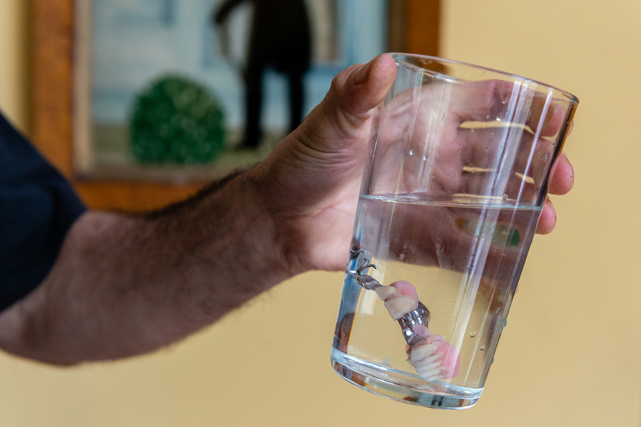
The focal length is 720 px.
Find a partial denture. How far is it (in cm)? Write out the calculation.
Pixel: (413, 326)
Opposite edges: (357, 251), (452, 377)
Apparent span = √((452 - 357)² + (377 - 251)²) = 158 px
True span ≈ 6.7 cm
Depth = focal length × true span / apparent span = 720 × 6.7 / 158 = 30.5 cm
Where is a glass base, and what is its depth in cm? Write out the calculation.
Pixel: (401, 384)
Opposite edges: (332, 365), (473, 404)
Apparent span = √((473 - 332)² + (404 - 365)²) = 146 px
True span ≈ 6.3 cm
Depth = focal length × true span / apparent span = 720 × 6.3 / 146 = 31.1 cm
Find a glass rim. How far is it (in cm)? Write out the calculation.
Pixel: (486, 69)
Opposite edges: (389, 51), (578, 98)
Apparent span = √((578 - 389)² + (98 - 51)²) = 195 px
True span ≈ 8.2 cm
Depth = focal length × true span / apparent span = 720 × 8.2 / 195 = 30.3 cm
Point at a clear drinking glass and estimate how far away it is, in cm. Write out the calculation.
Pixel: (444, 227)
Opposite edges: (395, 399), (488, 69)
Apparent span = √((488 - 395)² + (399 - 69)²) = 343 px
True span ≈ 14.5 cm
Depth = focal length × true span / apparent span = 720 × 14.5 / 343 = 30.4 cm
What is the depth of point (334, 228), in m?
0.453
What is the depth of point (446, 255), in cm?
30.2
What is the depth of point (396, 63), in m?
0.302
